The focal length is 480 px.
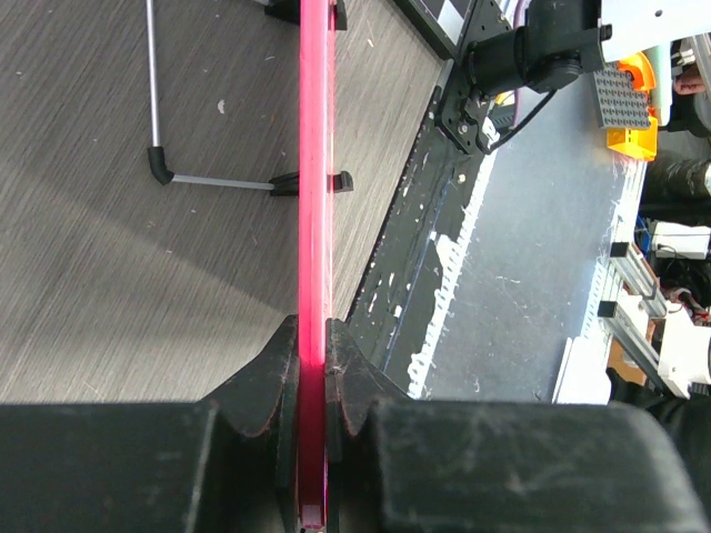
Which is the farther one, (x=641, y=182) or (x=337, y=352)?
(x=641, y=182)

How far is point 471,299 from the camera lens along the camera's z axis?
1.899ft

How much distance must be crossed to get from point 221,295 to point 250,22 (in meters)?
0.215

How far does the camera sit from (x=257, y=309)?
0.376 metres

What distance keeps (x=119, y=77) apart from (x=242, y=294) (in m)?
0.173

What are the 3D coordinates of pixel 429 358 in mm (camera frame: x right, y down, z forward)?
(78, 98, 523)

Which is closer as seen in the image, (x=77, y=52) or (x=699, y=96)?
(x=77, y=52)

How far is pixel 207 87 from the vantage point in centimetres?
34.6

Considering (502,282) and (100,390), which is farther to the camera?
(502,282)

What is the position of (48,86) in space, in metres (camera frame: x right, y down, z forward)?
(-0.185, -0.109, 0.274)

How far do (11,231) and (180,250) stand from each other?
0.103 meters

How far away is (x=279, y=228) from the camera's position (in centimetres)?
39.1

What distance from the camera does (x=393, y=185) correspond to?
0.487 meters

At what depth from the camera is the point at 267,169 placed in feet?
1.253

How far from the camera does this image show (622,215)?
909 mm

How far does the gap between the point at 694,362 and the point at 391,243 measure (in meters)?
0.797

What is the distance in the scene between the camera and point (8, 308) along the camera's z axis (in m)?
0.260

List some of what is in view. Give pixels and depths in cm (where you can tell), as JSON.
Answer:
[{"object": "red strip", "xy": [314, 200], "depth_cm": 10.4}, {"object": "wire stand leg", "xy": [163, 167]}]
